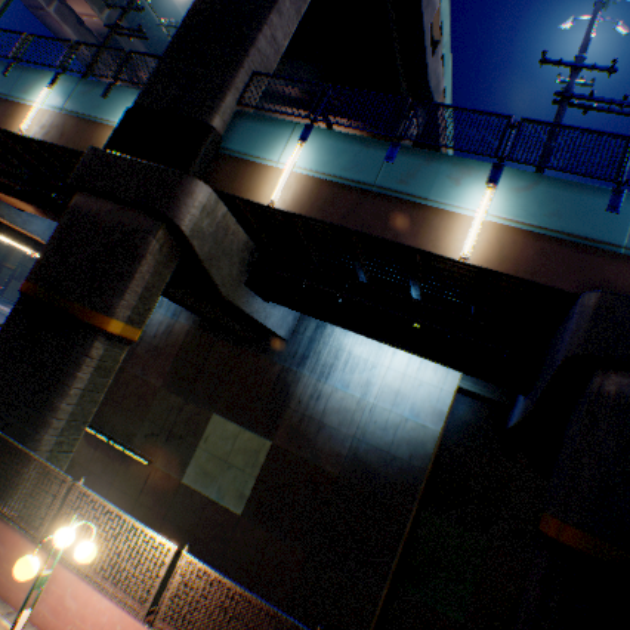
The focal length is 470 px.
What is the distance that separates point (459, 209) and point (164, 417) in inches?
634

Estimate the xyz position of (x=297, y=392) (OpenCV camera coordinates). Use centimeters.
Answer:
(-68, 319, 1991)

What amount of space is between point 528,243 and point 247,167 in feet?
24.5

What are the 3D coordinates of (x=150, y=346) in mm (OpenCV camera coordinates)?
(-7717, 1445, 22601)

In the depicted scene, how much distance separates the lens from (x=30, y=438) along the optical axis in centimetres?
1152

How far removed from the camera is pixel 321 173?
1210 cm

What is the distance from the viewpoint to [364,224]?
37.3 feet

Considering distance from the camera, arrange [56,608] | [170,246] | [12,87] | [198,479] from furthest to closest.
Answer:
[198,479] → [12,87] → [170,246] → [56,608]

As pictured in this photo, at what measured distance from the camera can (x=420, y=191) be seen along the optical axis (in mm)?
11136

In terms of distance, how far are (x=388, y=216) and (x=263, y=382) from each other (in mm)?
11315

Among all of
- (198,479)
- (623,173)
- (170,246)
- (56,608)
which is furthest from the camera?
(198,479)

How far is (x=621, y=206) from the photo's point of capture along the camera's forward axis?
9719 millimetres

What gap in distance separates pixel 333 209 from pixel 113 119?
27.2 ft

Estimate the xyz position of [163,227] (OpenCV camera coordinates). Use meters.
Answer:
(-3.95, -2.32, 12.41)

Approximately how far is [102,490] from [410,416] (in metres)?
13.7

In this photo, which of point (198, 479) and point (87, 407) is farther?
point (198, 479)

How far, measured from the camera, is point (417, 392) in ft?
60.8

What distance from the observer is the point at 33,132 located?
15774mm

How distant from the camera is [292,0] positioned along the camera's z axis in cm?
1400

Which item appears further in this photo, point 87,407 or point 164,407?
point 164,407

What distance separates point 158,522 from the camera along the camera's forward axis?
20.1m

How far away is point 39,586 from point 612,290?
11.0 meters

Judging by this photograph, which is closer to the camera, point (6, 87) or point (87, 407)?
point (87, 407)
